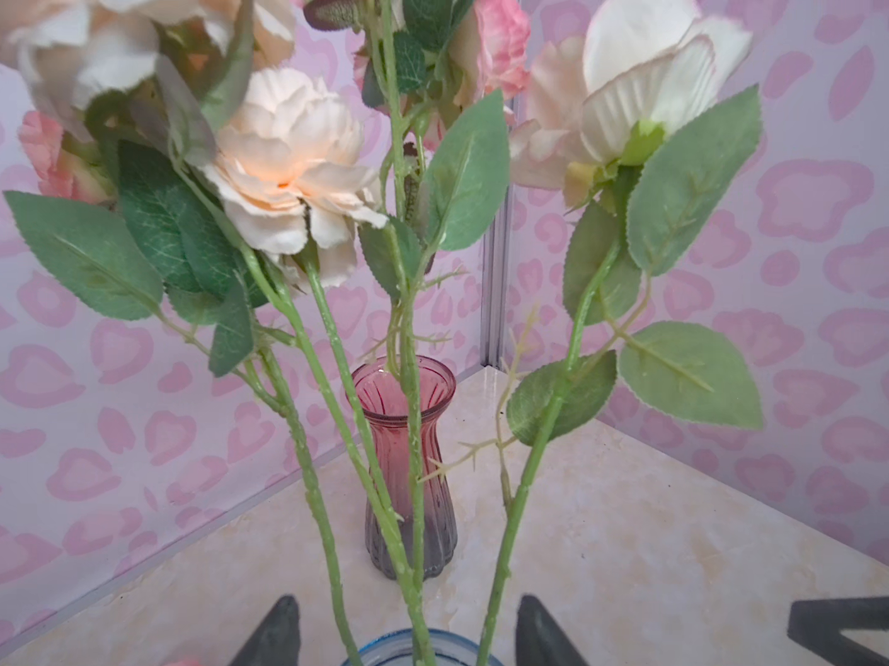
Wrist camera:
Input: If you push the green stem @ (603,271) toward the centre of the photo, on which side of it are you, right or left?
Output: right
Input: If a robot mixed up left and right and fetched what it thought was the right one of the vase @ (439,512) and the pink bloom @ (69,179) in this image, which would it bring, the pink bloom @ (69,179) or the vase @ (439,512)?
Output: the pink bloom
Input: In the horizontal range covered by the vase @ (439,512) and the green stem @ (603,271), is the green stem @ (603,271) at the right or left end?
Output: right
Input: If the arm drove the camera straight at either of the green stem @ (603,271) or the vase @ (439,512) at the same speed, which would leave less time to stop before impact?
Output: the green stem
Input: If the gripper must move toward the pink bloom @ (69,179), should it shift right or left in the camera image?
Output: left
